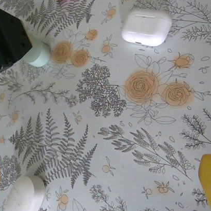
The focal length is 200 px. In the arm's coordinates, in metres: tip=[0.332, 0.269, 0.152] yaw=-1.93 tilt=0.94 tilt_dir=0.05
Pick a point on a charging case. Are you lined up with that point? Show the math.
Charging case: at (146, 27)
Spot straight below the gripper: (162, 169)
Gap right in the image ≈ 0.010 m, after correcting for the viewing angle (in raw pixels, the point is left of the landing spot)
Gap up in the image ≈ 0.156 m
Image right, in the arm's axes = (cos(yaw), sin(yaw)) = (cos(-1.93), sin(-1.93)) = (-0.352, -0.936)
Image up, in the arm's axes = (-sin(yaw), cos(yaw)) = (0.936, -0.352)
Move = gap right · image right + gap up · image up = 0.010 · (-0.352, -0.936) + 0.156 · (0.936, -0.352) = (0.142, -0.064) m
Goal = tip + move = (0.332, 0.269) + (0.142, -0.064) = (0.474, 0.205) m
Distance to move = √(0.142² + (-0.064)²) = 0.156 m
Lined up (within 0.02 m)? 0.156 ≥ 0.02, so no
